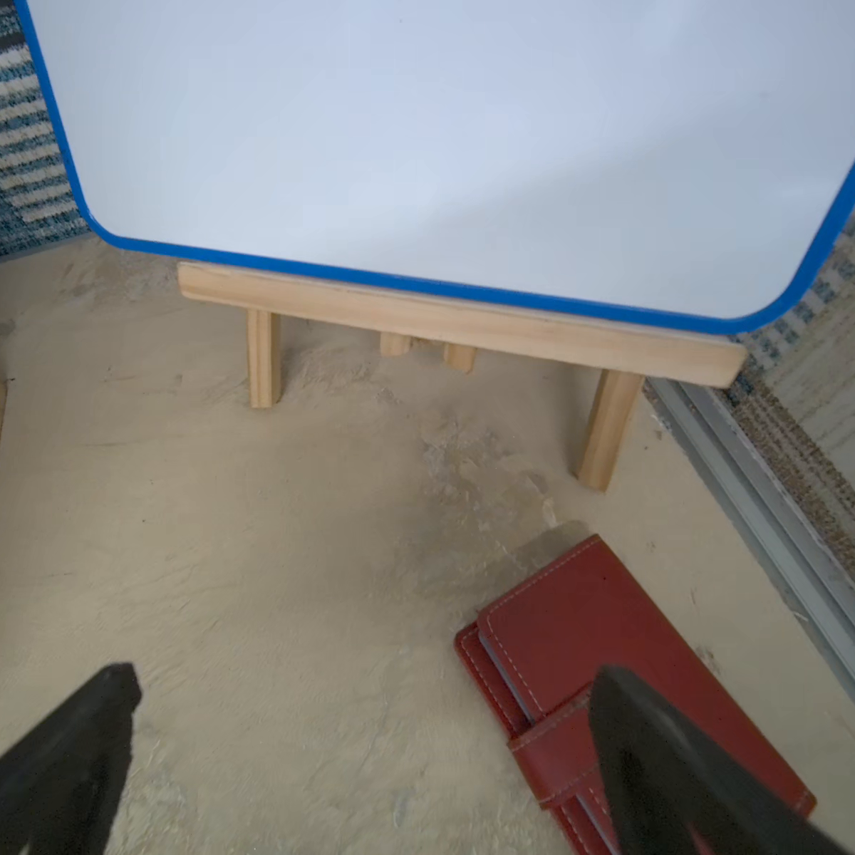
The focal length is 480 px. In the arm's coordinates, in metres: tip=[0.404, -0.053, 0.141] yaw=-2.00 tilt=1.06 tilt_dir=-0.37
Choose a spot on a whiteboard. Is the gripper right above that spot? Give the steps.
Whiteboard: pixel (606, 158)
Where the gripper would land: (392, 737)
Error right in the picture ≈ 0.079 m
Error up in the picture ≈ 0.145 m
Picture right, in the arm's axes = (cos(yaw), sin(yaw)) = (cos(-2.00), sin(-2.00)) = (-0.416, -0.909)
Picture up, in the arm's axes = (-sin(yaw), cos(yaw)) = (0.909, -0.416)
Move = error right × picture right + error up × picture up = 0.079 × (-0.416, -0.909) + 0.145 × (0.909, -0.416) = (0.099, -0.132) m
New position = tip + move = (0.404, -0.053) + (0.099, -0.132) = (0.503, -0.185) m
Distance to move = √(0.099² + (-0.132)²) = 0.165 m
Lined up (within 0.02 m)? 0.165 ≥ 0.02, so no
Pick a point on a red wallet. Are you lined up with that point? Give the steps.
Red wallet: pixel (578, 618)
Where the gripper would land: (392, 737)
Error right in the picture ≈ 0.077 m
Error up in the picture ≈ 0.038 m
Picture right, in the arm's axes = (cos(yaw), sin(yaw)) = (cos(-2.00), sin(-2.00)) = (-0.416, -0.909)
Picture up, in the arm's axes = (-sin(yaw), cos(yaw)) = (0.909, -0.416)
Move = error right × picture right + error up × picture up = 0.077 × (-0.416, -0.909) + 0.038 × (0.909, -0.416) = (0.003, -0.086) m
New position = tip + move = (0.404, -0.053) + (0.003, -0.086) = (0.407, -0.139) m
Distance to move = √(0.003² + (-0.086)²) = 0.086 m
Lined up (within 0.02 m)? 0.086 ≥ 0.02, so no
